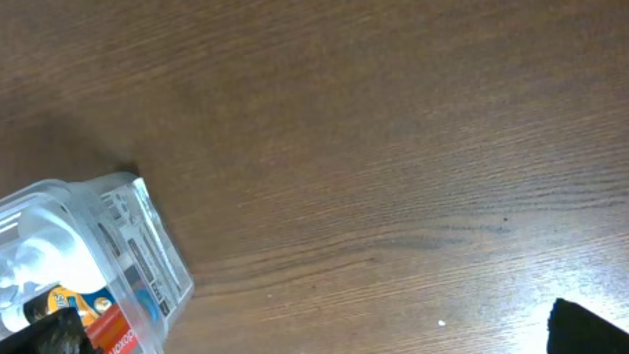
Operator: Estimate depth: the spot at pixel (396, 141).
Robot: 12.4 in
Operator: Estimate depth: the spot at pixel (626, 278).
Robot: 12.7 in
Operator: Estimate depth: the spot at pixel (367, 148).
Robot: 12.5 in
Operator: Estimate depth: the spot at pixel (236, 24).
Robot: 12.1 in
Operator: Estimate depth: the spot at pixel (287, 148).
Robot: 12.7 in
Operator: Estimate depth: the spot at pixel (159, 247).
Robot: 12.4 in
